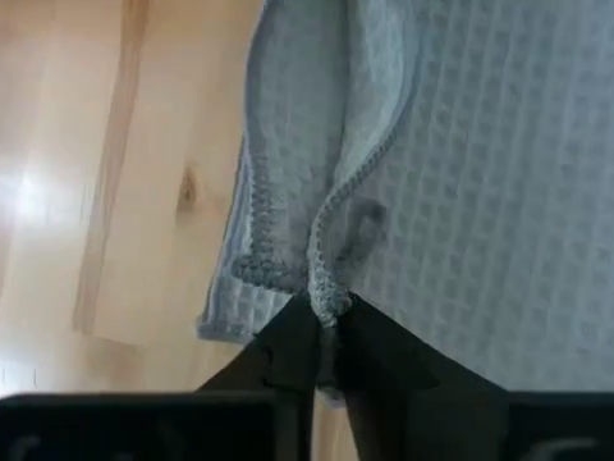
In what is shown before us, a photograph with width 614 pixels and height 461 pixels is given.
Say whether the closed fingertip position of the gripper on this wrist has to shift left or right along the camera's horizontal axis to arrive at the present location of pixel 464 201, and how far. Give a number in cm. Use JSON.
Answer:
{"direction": "right", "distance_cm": 4.9}

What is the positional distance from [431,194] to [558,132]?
0.046m

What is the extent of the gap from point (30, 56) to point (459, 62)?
20.4 centimetres

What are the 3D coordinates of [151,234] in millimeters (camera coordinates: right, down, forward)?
(-67, 2, 176)

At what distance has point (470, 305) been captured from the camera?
0.141m

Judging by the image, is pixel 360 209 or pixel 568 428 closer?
pixel 568 428

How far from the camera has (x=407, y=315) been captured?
0.472 ft

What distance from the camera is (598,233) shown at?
13.6cm

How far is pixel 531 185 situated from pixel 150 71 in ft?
0.534

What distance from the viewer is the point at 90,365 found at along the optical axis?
176 mm

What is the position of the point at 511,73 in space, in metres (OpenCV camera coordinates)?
(0.070, -0.054, 0.145)

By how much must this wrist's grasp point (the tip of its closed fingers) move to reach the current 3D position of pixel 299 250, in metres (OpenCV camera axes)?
(-0.007, -0.015, 0.000)

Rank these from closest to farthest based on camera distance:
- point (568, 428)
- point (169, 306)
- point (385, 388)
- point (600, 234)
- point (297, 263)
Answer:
point (568, 428), point (385, 388), point (297, 263), point (600, 234), point (169, 306)

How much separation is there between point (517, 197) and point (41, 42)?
229mm

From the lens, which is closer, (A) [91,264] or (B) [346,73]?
(B) [346,73]

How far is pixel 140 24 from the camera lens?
18.9 centimetres

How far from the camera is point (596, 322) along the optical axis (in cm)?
13.4

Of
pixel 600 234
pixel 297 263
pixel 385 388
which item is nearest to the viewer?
pixel 385 388

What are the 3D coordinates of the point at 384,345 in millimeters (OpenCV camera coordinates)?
(14, 20, 73)

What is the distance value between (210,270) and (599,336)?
13.7 centimetres

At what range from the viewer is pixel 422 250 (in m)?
0.144

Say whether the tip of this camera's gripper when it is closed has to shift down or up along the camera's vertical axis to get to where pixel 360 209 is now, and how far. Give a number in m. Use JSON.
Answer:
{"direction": "up", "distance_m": 0.028}

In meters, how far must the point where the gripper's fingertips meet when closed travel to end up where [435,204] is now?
0.060

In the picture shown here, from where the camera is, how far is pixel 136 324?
0.568 feet

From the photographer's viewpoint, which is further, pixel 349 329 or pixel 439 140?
pixel 439 140

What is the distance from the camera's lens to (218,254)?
167 mm
